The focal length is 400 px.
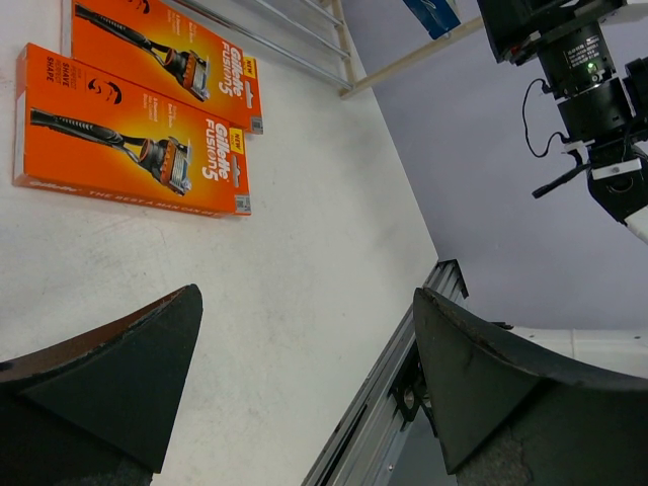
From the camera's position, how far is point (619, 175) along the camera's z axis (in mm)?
400

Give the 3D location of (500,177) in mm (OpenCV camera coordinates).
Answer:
(351, -138, 779)

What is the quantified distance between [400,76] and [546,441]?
2.713 ft

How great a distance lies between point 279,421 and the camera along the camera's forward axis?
0.409 m

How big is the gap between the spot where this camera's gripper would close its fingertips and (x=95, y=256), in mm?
226

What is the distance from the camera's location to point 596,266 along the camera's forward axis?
2.492 feet

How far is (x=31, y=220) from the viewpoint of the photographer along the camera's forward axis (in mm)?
272

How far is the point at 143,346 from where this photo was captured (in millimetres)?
101

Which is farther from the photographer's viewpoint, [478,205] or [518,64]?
[478,205]

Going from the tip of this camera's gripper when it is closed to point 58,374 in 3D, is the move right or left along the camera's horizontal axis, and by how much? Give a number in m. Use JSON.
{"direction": "left", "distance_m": 0.042}

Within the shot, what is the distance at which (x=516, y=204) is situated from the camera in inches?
30.87

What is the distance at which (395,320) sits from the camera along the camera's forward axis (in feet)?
2.118

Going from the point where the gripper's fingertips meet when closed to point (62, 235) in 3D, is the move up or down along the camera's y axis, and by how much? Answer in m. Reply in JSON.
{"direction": "up", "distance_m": 0.026}

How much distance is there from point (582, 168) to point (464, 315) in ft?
1.364

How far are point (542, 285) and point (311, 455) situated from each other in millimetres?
631

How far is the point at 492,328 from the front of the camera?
0.326ft

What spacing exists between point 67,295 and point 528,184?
2.515ft

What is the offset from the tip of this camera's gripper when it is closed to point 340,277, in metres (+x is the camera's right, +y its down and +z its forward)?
(0.031, 0.024, 0.399)

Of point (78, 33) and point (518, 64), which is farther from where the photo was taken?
point (518, 64)

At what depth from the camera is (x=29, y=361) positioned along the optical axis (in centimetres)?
7.8

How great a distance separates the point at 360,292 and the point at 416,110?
1.404 feet

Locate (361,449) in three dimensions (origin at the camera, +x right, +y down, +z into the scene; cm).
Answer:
(5.1, 25.7, 50.6)

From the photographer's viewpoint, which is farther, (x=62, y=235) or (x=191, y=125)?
(x=191, y=125)

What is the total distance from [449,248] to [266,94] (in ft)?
1.836

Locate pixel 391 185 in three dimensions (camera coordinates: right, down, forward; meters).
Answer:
(0.129, -0.115, 0.740)

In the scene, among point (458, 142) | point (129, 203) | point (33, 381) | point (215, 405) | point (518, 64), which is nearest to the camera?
point (33, 381)

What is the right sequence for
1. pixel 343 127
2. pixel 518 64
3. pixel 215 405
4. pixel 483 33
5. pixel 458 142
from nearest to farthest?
pixel 215 405, pixel 518 64, pixel 343 127, pixel 483 33, pixel 458 142
